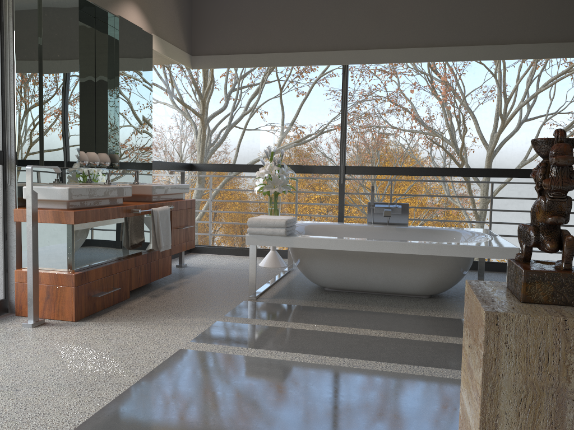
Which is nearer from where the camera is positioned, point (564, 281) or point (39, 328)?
point (564, 281)

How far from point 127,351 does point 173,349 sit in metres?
0.24

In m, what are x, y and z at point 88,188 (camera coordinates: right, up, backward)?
(-1.33, 0.15, -3.35)

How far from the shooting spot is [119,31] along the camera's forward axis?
431 cm

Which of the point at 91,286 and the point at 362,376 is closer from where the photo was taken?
the point at 362,376

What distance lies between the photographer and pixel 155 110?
22.9ft

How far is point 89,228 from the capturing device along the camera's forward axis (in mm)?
3348

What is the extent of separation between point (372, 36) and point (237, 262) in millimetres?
2848

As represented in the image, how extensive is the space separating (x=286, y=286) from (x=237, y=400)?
2.22m

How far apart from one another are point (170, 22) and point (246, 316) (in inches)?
135

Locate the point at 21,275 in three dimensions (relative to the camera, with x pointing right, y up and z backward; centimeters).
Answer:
(-173, -42, -323)

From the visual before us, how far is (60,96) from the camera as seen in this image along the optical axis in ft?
11.8

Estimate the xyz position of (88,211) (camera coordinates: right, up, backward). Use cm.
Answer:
(-130, -1, -326)

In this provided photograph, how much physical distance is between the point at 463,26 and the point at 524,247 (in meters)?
4.61

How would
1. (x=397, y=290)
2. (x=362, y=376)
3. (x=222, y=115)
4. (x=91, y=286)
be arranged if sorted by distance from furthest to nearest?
(x=222, y=115), (x=397, y=290), (x=91, y=286), (x=362, y=376)

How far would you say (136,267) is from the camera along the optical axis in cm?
386

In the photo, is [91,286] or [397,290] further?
[397,290]

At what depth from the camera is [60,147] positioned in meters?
3.63

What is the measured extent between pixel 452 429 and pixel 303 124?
602 cm

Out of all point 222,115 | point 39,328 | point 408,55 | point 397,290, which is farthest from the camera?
point 222,115

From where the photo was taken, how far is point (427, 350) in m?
2.79

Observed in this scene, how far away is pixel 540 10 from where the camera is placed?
4945 millimetres

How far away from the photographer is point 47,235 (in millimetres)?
3243
